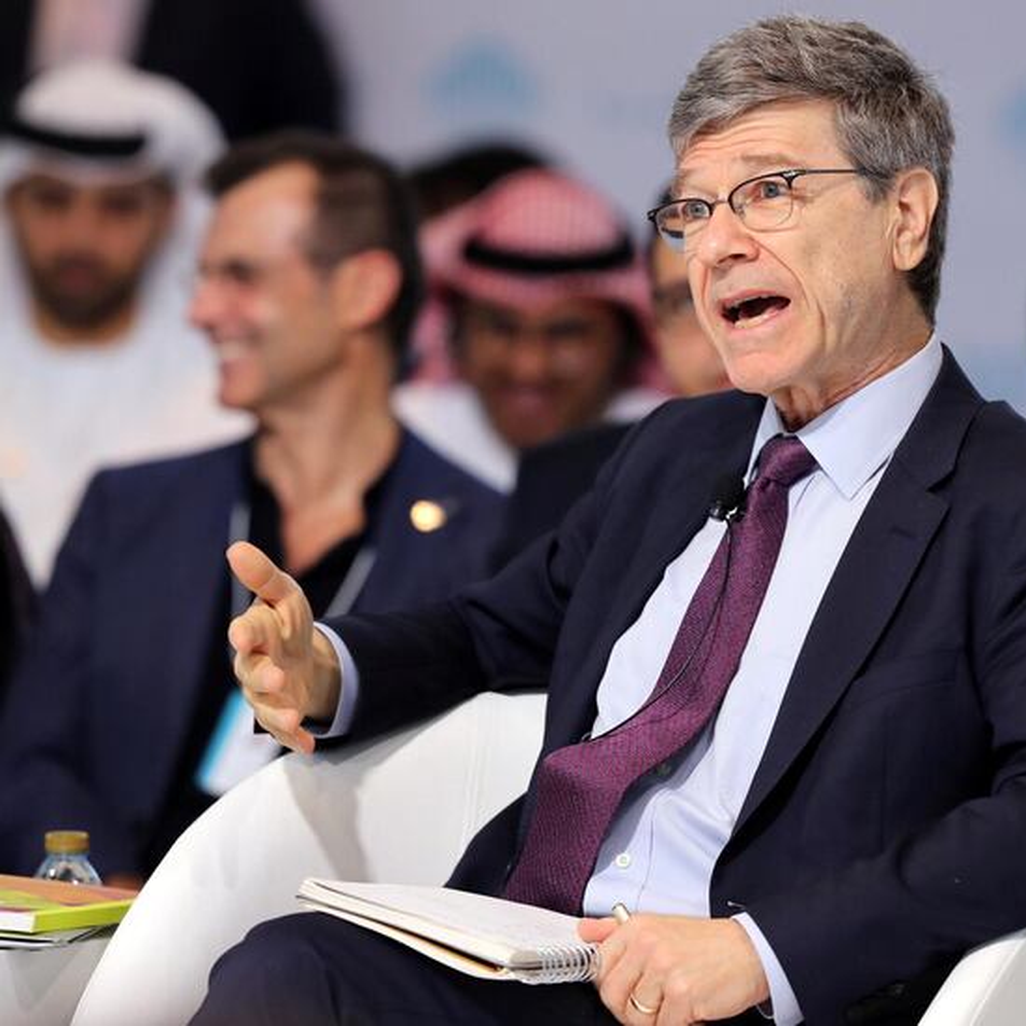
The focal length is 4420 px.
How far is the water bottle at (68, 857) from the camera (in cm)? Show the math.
Edge pixels: (34, 875), (99, 875)
Physical size ≈ 9.0 cm
Apparent size = 99 − 34 = 65 px
Depth = focal length × physical size ÷ apparent size = 4420 × 9.0 ÷ 65 = 612.0 cm
